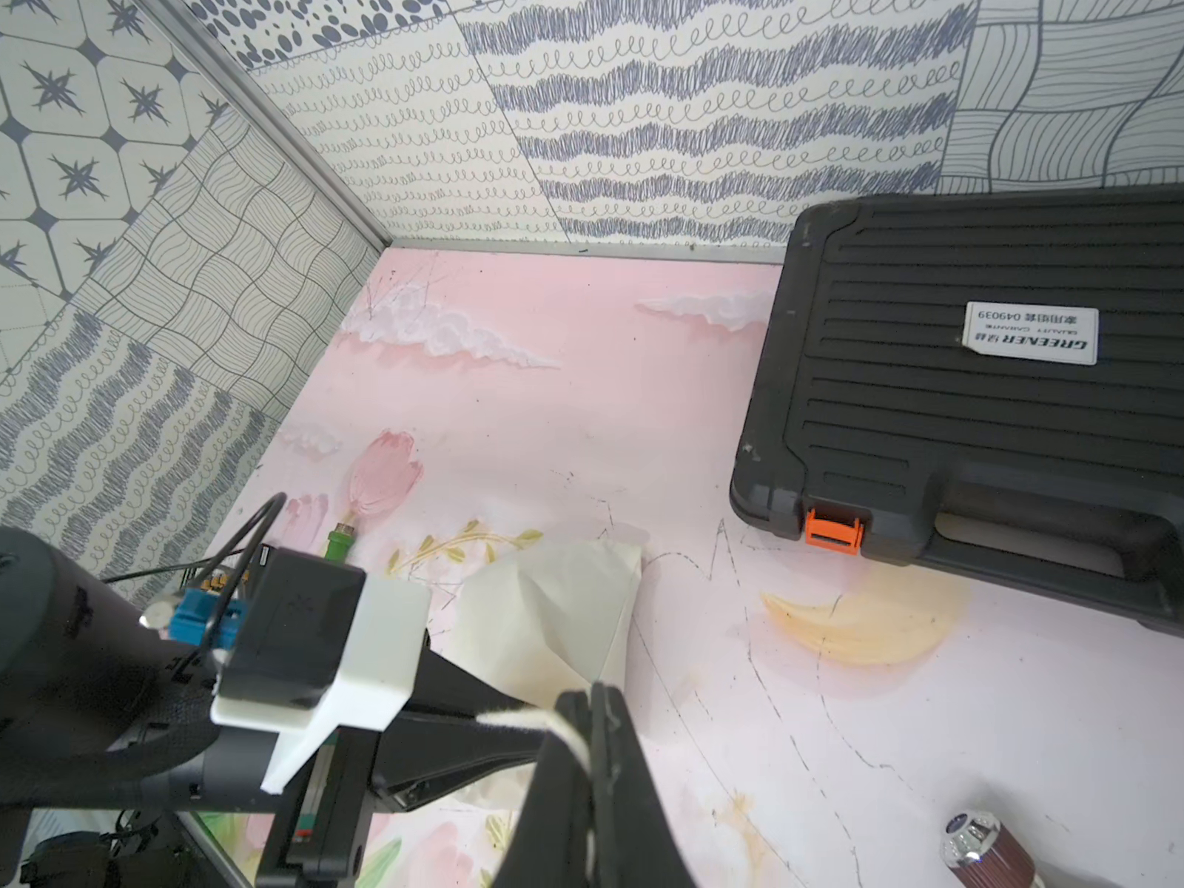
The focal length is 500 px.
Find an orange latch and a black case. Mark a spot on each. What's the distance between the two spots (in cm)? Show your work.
Orange latch: pixel (830, 534), depth ≈ 34.9 cm
Black case: pixel (1141, 454), depth ≈ 28.3 cm
Offset in the image plane ≈ 15.6 cm
Depth offset = 34.9 − 28.3 = 6.6 cm
Straight-line distance = √(offset in the image plane² + depth offset²) = √(15.6² + 6.6²) = 16.9 cm
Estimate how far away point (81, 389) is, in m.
0.59
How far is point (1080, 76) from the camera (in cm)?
32.7
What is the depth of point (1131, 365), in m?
0.30
